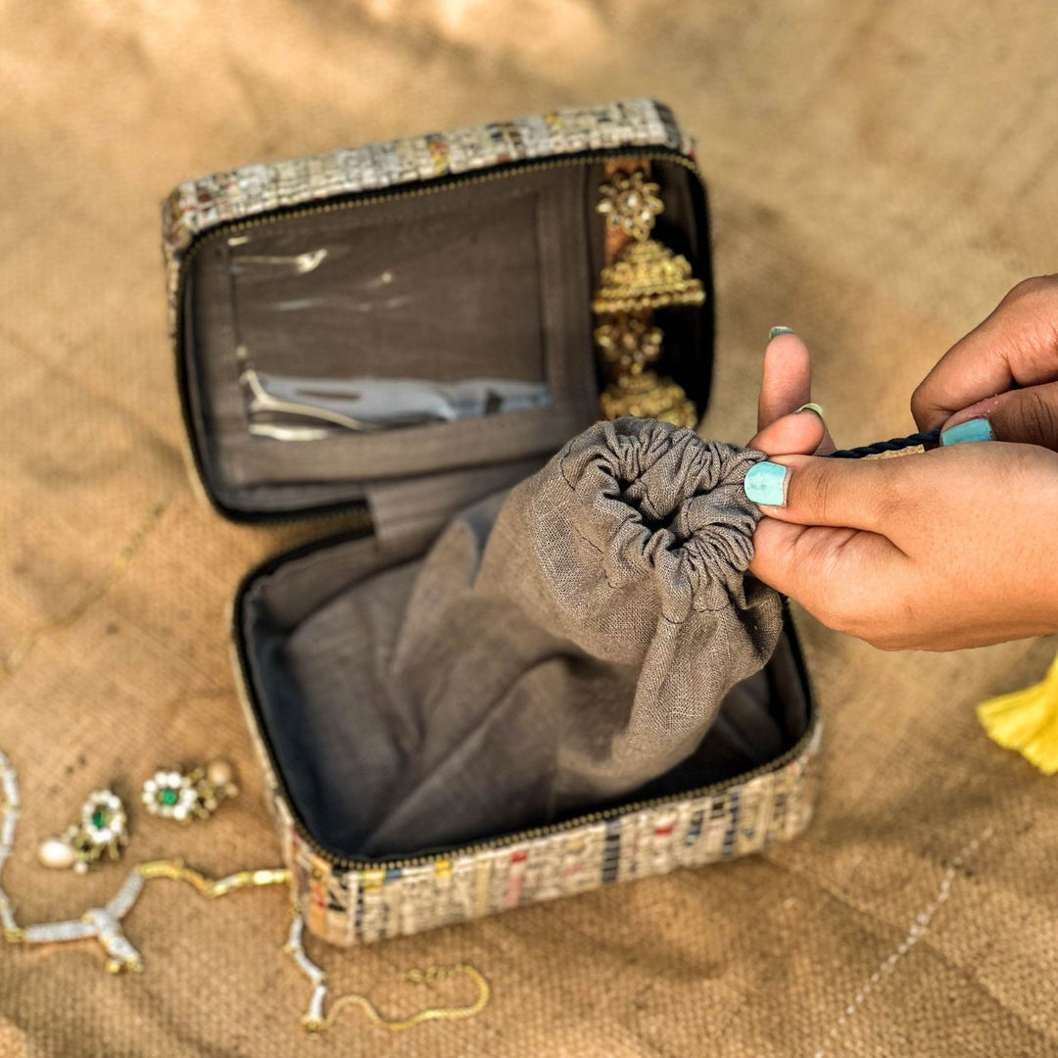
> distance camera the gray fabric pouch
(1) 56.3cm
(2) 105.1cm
(1) 56.3cm
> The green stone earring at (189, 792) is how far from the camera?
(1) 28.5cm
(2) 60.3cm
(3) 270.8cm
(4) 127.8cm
(2) 60.3cm
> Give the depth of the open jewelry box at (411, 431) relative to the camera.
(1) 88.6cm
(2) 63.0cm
(2) 63.0cm
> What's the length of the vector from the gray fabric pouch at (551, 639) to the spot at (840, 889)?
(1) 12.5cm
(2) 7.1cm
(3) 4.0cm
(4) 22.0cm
(1) 12.5cm
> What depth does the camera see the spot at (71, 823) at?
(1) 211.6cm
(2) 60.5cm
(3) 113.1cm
(2) 60.5cm
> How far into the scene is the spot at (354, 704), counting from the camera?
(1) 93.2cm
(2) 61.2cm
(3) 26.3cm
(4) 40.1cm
(2) 61.2cm
